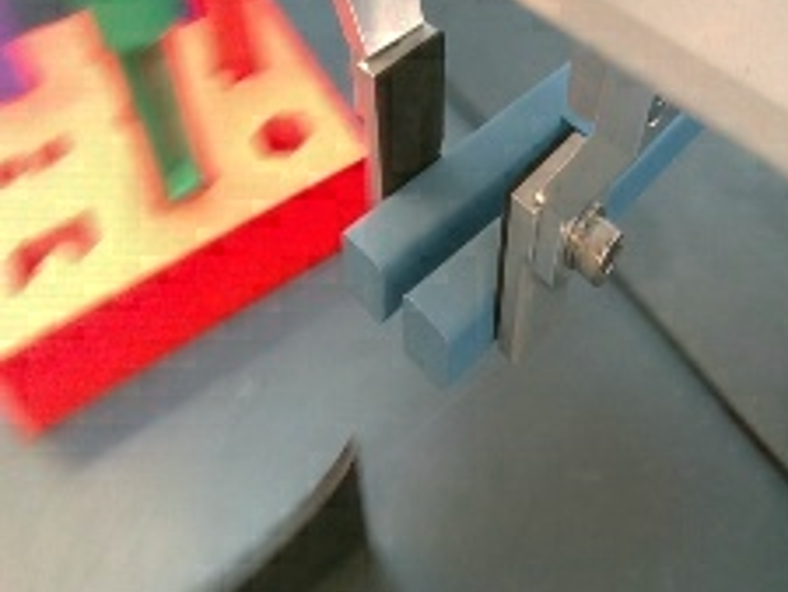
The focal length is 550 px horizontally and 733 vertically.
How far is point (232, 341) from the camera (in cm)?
34.2
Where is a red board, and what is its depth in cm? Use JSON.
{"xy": [99, 274], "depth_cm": 29.8}
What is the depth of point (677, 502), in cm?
30.0
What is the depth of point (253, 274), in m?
0.344
